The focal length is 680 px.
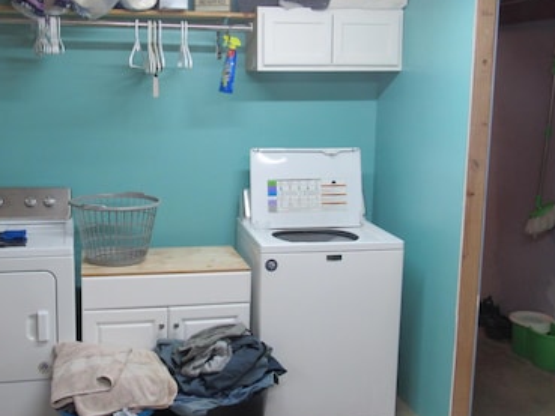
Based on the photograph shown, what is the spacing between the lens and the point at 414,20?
3322mm

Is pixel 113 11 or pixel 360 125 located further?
pixel 360 125

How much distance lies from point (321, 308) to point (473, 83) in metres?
1.18

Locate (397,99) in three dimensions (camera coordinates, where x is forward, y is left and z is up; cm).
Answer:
(351, -62, 56)

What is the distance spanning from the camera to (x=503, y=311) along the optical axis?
4.64m

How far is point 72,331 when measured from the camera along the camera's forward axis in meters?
2.87

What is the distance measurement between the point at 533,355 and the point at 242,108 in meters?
2.22

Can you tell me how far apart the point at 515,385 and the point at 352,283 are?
4.27 feet

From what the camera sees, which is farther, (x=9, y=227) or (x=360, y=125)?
(x=360, y=125)

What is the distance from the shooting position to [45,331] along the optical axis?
2.82 m

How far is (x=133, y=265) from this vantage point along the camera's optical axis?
10.1ft

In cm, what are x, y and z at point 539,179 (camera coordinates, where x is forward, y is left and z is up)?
(423, -159, 18)

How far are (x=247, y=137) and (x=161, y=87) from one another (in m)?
0.52

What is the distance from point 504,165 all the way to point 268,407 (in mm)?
2344

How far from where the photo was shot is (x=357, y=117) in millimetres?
3741

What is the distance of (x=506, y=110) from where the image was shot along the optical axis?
4.42 m

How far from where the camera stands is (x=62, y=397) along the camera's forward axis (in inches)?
102

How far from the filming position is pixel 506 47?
14.5 ft

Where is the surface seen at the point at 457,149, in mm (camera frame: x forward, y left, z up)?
(2979, -779, 255)

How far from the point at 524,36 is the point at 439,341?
2161 millimetres
